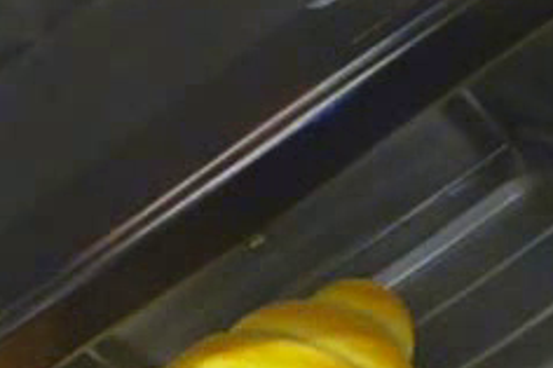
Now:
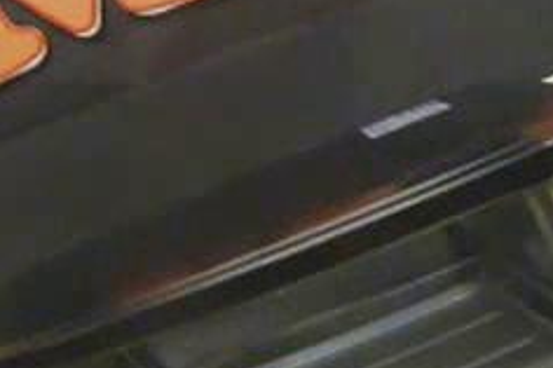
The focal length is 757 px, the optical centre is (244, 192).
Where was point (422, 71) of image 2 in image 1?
out of view
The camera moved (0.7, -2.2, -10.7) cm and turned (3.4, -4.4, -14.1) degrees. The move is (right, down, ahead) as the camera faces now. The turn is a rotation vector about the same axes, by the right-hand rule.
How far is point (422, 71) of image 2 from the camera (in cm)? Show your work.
Same point in image 1: out of view, so can't triangulate
Estimated depth ≈ 74.7 cm
